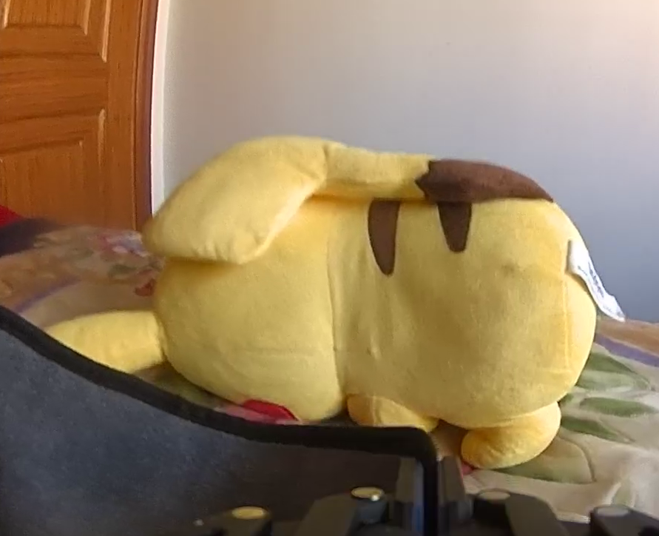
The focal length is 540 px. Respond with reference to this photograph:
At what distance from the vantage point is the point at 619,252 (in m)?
1.237

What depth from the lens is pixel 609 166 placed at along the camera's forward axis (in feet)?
3.948

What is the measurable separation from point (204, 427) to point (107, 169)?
1651mm

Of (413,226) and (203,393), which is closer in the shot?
(413,226)

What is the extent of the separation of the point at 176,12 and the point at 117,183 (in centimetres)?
60.1

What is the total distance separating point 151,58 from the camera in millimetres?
1695

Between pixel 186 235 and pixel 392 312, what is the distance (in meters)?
0.170

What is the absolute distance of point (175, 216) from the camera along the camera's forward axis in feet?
1.405

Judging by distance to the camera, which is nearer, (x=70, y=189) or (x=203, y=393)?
(x=203, y=393)

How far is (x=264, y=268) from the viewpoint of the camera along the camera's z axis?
42.7 centimetres

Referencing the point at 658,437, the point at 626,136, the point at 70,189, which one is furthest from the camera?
the point at 70,189

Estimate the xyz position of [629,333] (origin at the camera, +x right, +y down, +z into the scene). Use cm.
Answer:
(34.2, 6.9, 55.8)

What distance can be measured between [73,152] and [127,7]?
0.503 meters

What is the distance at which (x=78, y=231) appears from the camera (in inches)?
34.22

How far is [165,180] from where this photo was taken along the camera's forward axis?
1.859 m

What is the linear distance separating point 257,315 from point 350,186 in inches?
4.87

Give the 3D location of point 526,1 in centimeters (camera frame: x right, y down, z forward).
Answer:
(45.7, -68.8, 120.2)

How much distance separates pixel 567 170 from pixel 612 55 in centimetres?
32.2

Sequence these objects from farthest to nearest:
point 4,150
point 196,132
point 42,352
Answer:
point 196,132
point 4,150
point 42,352

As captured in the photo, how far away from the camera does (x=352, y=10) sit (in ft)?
4.641

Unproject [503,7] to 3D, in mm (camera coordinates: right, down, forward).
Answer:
(406, -676, 1232)

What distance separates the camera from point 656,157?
1142 millimetres

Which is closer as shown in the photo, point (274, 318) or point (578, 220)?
point (274, 318)
